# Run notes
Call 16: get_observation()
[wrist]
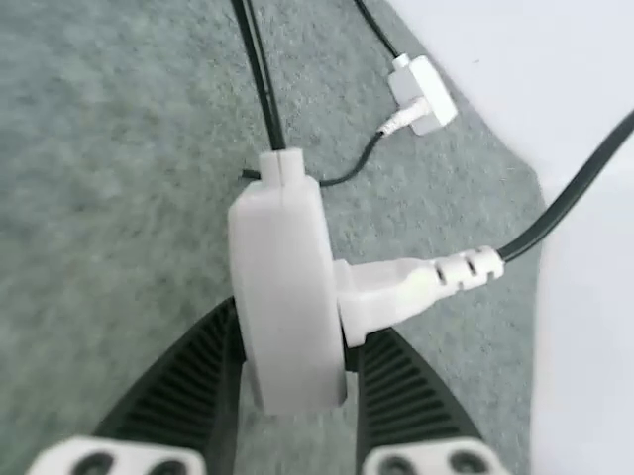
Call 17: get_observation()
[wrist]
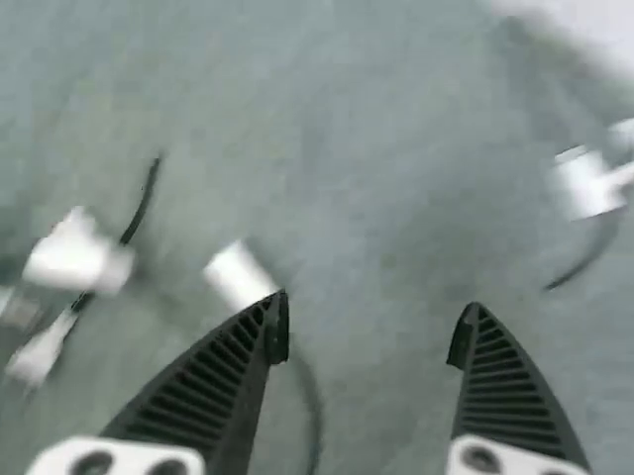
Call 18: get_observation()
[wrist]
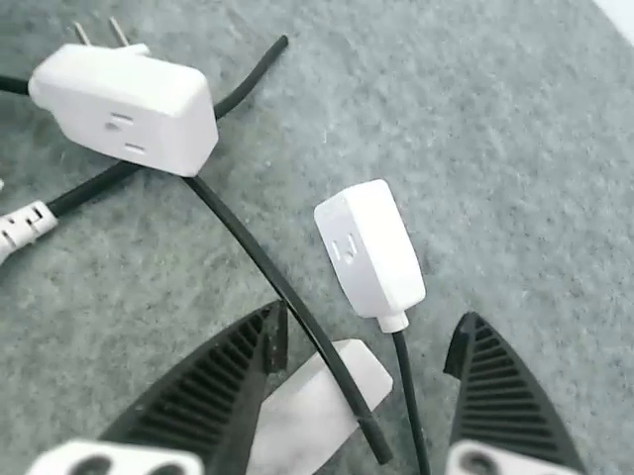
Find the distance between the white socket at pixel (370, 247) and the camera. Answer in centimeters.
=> The camera sees the white socket at pixel (370, 247) at a depth of 15.9 centimeters.
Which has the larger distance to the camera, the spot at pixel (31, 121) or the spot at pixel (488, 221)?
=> Comparing how far the spot at pixel (31, 121) and the spot at pixel (488, 221) are from the camera, the farther is the spot at pixel (488, 221).
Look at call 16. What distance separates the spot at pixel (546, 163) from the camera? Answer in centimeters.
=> The spot at pixel (546, 163) is at a depth of 49.2 centimeters.
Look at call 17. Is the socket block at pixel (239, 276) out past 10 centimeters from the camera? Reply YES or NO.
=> YES
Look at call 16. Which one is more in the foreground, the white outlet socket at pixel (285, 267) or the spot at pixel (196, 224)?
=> Comparing the white outlet socket at pixel (285, 267) with the spot at pixel (196, 224), the nearer to the camera is the white outlet socket at pixel (285, 267).
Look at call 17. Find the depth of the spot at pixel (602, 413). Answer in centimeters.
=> The spot at pixel (602, 413) lies at roughly 36.5 centimeters from the camera.
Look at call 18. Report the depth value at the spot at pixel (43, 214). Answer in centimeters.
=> The spot at pixel (43, 214) sits 13.9 centimeters from the camera.
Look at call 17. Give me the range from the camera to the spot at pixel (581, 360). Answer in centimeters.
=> Judging by eye, the spot at pixel (581, 360) is 36.5 centimeters from the camera.
